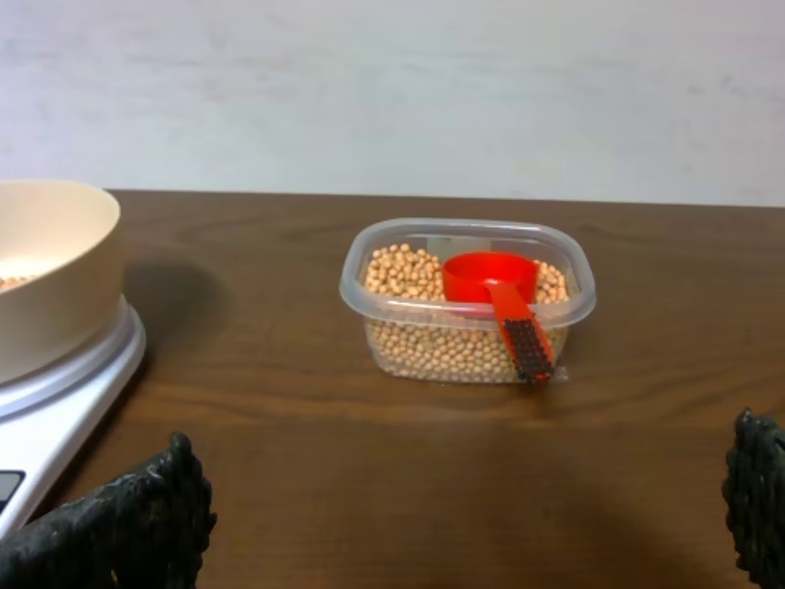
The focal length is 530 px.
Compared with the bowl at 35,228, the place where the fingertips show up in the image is lower.
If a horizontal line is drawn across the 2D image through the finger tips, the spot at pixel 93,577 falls below it.
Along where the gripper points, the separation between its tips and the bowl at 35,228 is 10.6 inches.
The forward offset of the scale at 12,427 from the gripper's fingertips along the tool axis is 5.9 inches.
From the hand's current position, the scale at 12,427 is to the left.
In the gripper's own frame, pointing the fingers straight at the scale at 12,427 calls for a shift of 9.2 inches left and 4.3 inches down.
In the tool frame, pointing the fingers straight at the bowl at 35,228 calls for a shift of 11.3 inches left and 1.5 inches down.
